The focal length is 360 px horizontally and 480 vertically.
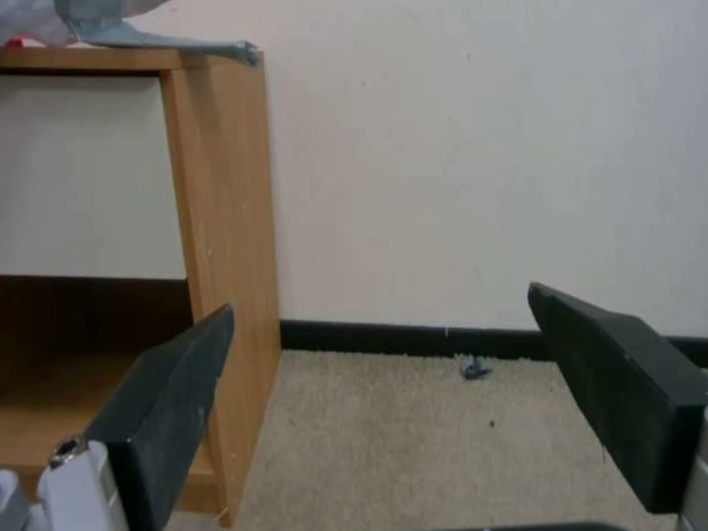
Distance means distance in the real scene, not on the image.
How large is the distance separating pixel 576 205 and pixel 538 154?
0.119 meters

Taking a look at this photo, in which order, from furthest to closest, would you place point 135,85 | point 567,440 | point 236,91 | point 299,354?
point 299,354
point 567,440
point 236,91
point 135,85

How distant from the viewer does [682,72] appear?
650 millimetres

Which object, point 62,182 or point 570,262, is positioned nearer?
point 62,182

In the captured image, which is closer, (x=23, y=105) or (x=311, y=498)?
(x=23, y=105)

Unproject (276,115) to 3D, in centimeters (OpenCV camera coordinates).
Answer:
(-14.2, -20.6, 67.1)

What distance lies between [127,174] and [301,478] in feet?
1.317

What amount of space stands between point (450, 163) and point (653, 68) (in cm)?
37.6

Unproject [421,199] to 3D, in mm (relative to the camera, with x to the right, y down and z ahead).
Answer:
(132, -97, 720)

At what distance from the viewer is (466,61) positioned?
0.645m

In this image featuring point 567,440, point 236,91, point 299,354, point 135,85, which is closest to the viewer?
point 135,85

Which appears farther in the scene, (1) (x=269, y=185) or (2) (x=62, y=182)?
(1) (x=269, y=185)

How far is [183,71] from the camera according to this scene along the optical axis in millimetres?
360

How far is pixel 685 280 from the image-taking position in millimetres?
773

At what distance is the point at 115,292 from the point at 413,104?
0.658m

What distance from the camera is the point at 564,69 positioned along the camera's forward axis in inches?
25.55

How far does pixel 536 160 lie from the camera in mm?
697

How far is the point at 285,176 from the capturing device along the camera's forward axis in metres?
0.704

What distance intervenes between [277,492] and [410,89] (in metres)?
0.552

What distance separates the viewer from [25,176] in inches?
14.01

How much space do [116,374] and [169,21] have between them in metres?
0.460

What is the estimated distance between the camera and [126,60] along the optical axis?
0.316 m

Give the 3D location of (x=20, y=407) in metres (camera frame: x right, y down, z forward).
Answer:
(-0.505, 0.161, 0.545)
